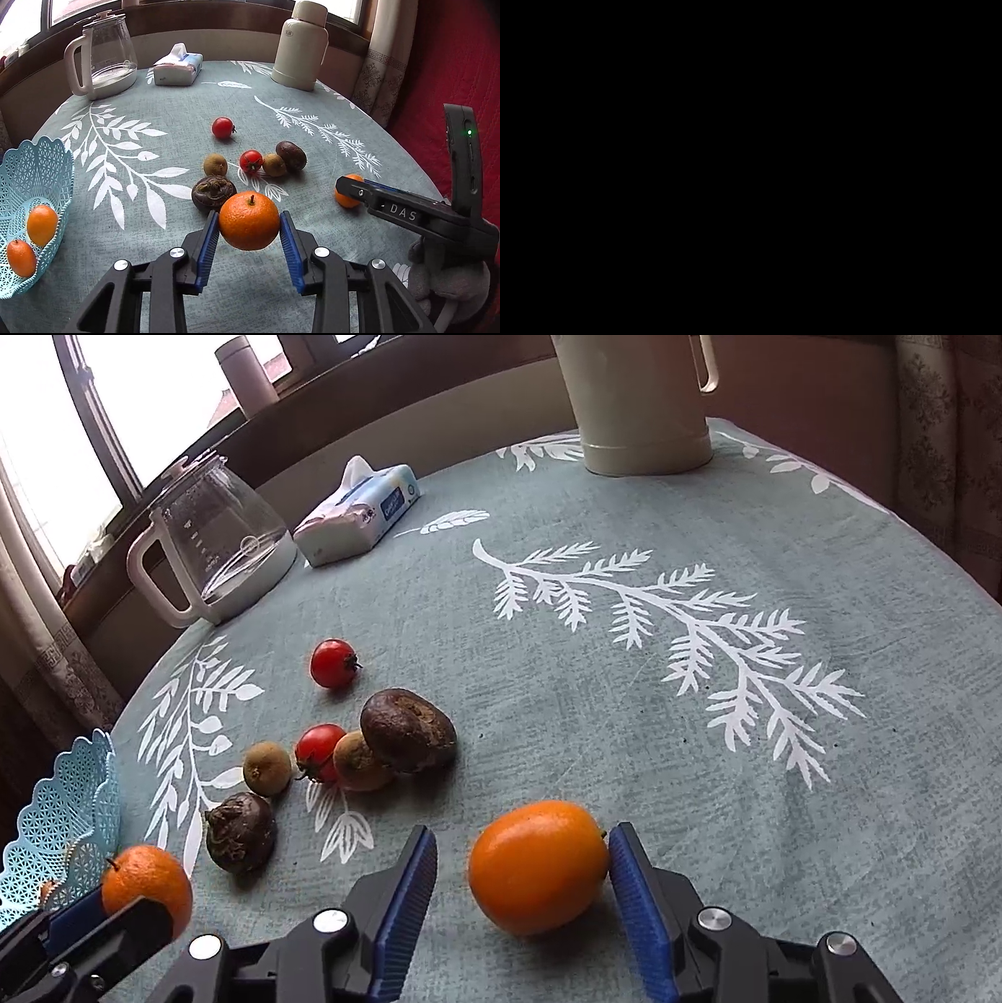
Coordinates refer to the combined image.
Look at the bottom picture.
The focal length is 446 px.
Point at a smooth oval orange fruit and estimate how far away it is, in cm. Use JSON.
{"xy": [538, 873], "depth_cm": 11.0}
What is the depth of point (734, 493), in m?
0.26
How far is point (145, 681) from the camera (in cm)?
40.8
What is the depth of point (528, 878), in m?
0.11
